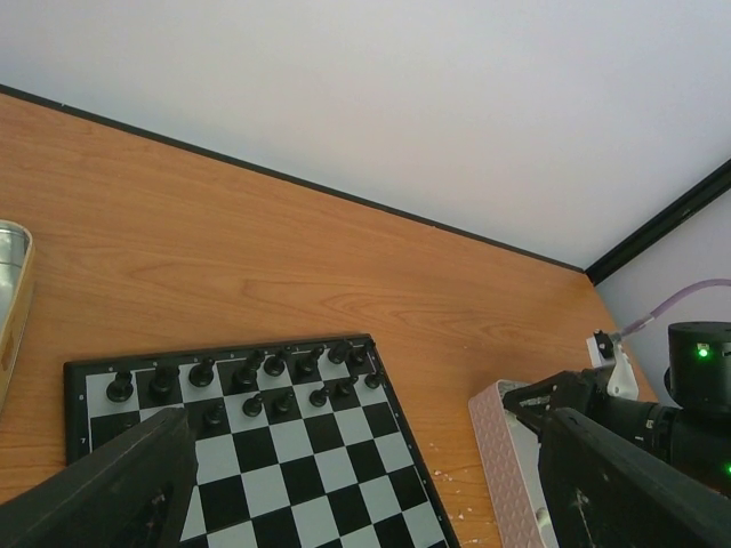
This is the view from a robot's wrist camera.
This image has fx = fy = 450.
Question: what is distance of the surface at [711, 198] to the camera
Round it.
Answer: approx. 77 centimeters

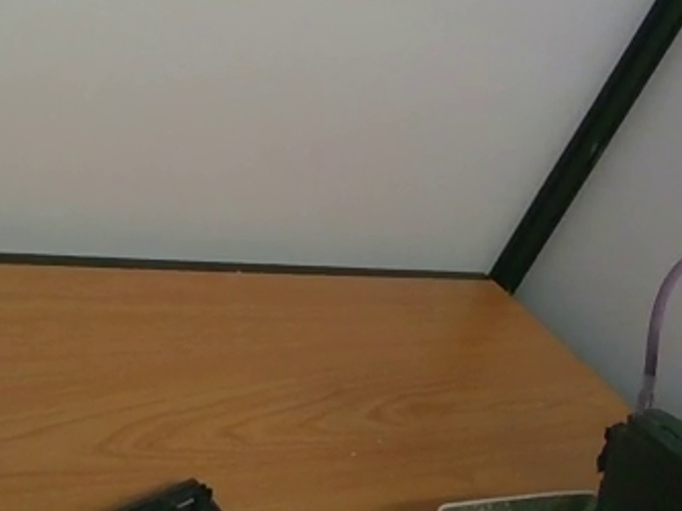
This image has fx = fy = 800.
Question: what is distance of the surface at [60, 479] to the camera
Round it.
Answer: approx. 48 centimeters

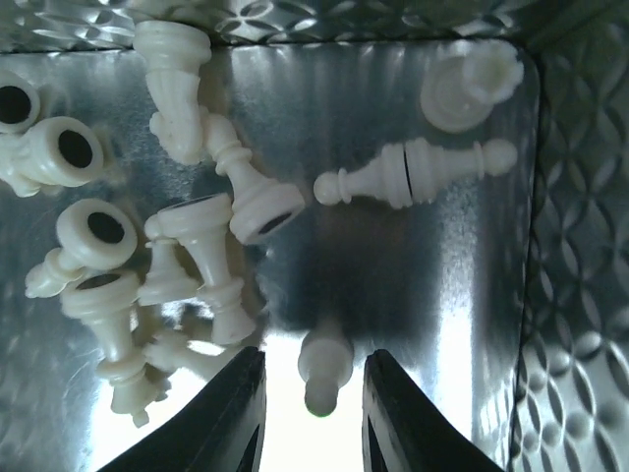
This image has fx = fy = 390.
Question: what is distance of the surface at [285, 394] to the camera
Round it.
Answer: approx. 12 centimeters

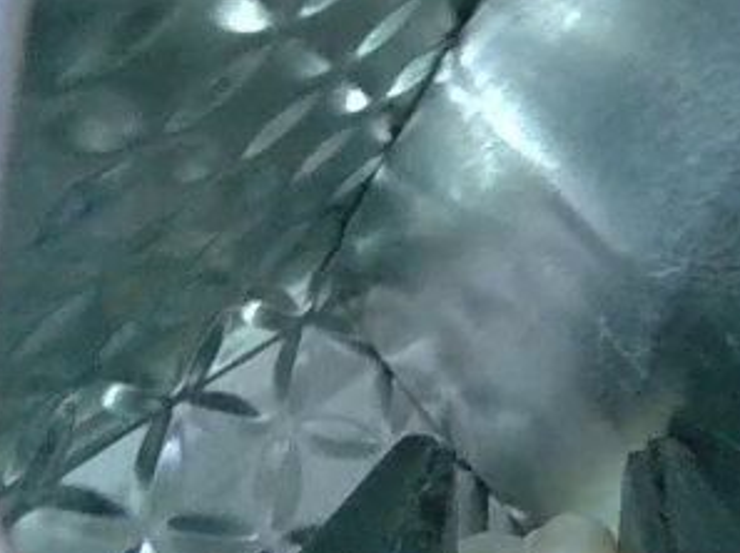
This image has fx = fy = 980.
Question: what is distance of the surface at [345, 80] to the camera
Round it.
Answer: approx. 8 centimeters

